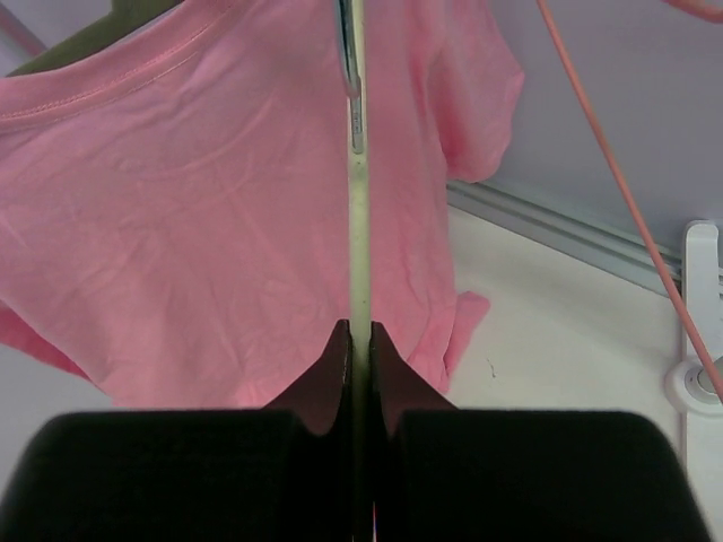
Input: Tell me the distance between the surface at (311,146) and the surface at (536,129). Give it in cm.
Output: 32.4 cm.
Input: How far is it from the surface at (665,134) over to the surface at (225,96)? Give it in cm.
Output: 41.0 cm.
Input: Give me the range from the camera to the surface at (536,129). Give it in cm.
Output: 52.4 cm.
